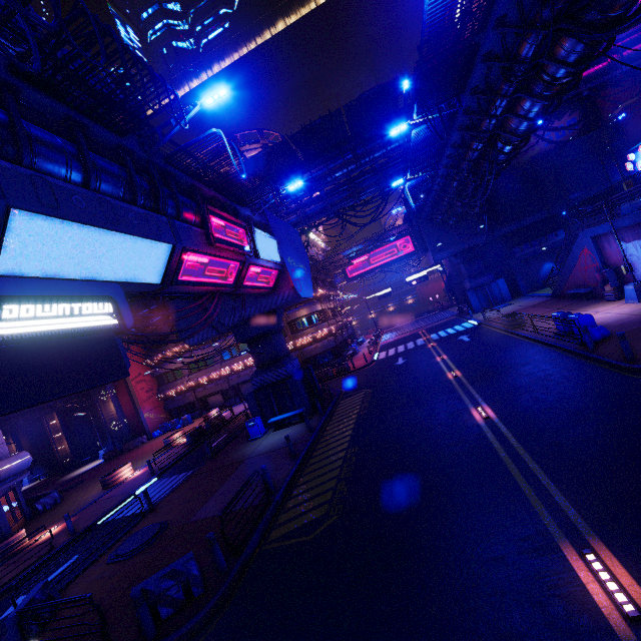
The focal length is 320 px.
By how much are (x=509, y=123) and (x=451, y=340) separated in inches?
674

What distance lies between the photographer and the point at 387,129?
1067 inches

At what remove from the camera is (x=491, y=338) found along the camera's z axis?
23344mm

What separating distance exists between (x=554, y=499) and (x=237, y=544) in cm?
853

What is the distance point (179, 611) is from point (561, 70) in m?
20.4

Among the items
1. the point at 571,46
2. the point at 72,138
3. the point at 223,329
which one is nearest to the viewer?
the point at 72,138

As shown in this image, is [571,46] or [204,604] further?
[571,46]

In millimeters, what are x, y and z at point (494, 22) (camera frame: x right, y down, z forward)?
(5490, -9413, 10125)

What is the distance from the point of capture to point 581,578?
17.2 feet

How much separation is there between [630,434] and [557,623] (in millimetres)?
5655

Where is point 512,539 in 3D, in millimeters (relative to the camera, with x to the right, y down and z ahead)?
(3850, 4393, 6434)

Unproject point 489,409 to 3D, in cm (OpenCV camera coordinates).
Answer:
(653, 343, 1241)

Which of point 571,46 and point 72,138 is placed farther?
point 571,46

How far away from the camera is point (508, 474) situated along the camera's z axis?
8359mm

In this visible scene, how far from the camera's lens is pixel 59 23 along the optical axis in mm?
5211

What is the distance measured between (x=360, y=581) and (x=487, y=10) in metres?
16.1

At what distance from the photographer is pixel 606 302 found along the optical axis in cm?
1989

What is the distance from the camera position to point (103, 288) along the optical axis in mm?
5402

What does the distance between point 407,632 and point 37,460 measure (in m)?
54.9

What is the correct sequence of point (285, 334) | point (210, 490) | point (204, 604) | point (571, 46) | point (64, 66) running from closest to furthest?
point (64, 66), point (204, 604), point (571, 46), point (210, 490), point (285, 334)

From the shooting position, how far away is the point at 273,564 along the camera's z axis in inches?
333

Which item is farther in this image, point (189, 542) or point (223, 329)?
point (223, 329)

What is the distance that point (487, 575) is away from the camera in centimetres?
590
